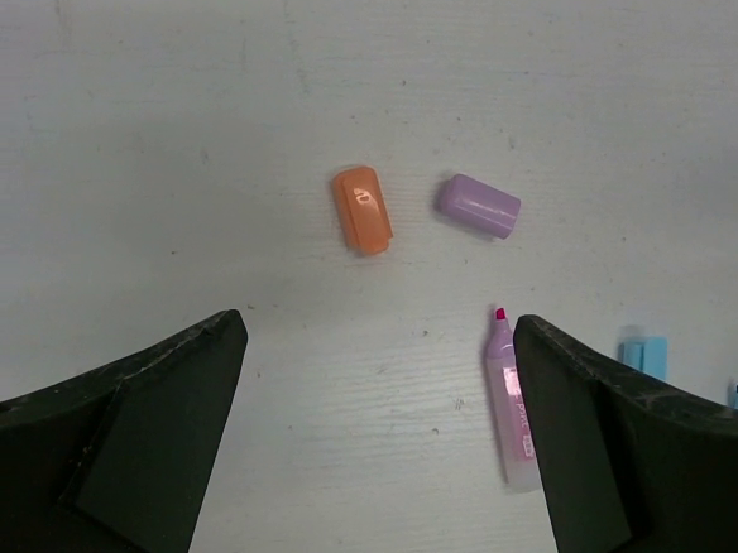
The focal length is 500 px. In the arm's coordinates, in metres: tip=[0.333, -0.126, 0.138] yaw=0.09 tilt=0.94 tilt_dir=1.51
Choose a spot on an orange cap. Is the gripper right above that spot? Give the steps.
Orange cap: at (358, 193)
Going straight down, the gripper lands at: (341, 307)
Offset right in the picture ≈ 0.007 m
Offset up in the picture ≈ 0.059 m
Picture right, in the arm's axes = (cos(yaw), sin(yaw)) = (cos(0.09), sin(0.09)) = (0.996, 0.090)
Picture up, in the arm's axes = (-sin(yaw), cos(yaw)) = (-0.090, 0.996)
Move = offset right * picture right + offset up * picture up = 0.007 * (0.996, 0.090) + 0.059 * (-0.090, 0.996) = (0.002, 0.059) m
New position = tip + move = (0.333, -0.126) + (0.002, 0.059) = (0.335, -0.067) m
Length of the move = sqrt(0.002^2 + 0.059^2) = 0.059 m
Lined up (within 0.02 m)? 0.059 >= 0.02, so no
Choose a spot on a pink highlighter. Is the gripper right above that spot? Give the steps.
Pink highlighter: at (518, 452)
Going straight down, the gripper lands at: (341, 307)
Offset right in the picture ≈ 0.097 m
Offset up in the picture ≈ -0.080 m
Picture right, in the arm's axes = (cos(yaw), sin(yaw)) = (cos(0.09), sin(0.09)) = (0.996, 0.090)
Picture up, in the arm's axes = (-sin(yaw), cos(yaw)) = (-0.090, 0.996)
Move = offset right * picture right + offset up * picture up = 0.097 * (0.996, 0.090) + (-0.080) * (-0.090, 0.996) = (0.104, -0.071) m
New position = tip + move = (0.333, -0.126) + (0.104, -0.071) = (0.437, -0.197) m
Length of the move = sqrt(0.104^2 + (-0.071)^2) = 0.126 m
Lined up (within 0.02 m)? 0.126 >= 0.02, so no
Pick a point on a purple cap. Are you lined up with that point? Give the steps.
Purple cap: at (470, 201)
Going straight down, the gripper lands at: (341, 307)
Offset right in the picture ≈ 0.066 m
Offset up in the picture ≈ 0.056 m
Picture right, in the arm's axes = (cos(yaw), sin(yaw)) = (cos(0.09), sin(0.09)) = (0.996, 0.090)
Picture up, in the arm's axes = (-sin(yaw), cos(yaw)) = (-0.090, 0.996)
Move = offset right * picture right + offset up * picture up = 0.066 * (0.996, 0.090) + 0.056 * (-0.090, 0.996) = (0.061, 0.062) m
New position = tip + move = (0.333, -0.126) + (0.061, 0.062) = (0.394, -0.064) m
Length of the move = sqrt(0.061^2 + 0.062^2) = 0.087 m
Lined up (within 0.02 m)? 0.087 >= 0.02, so no
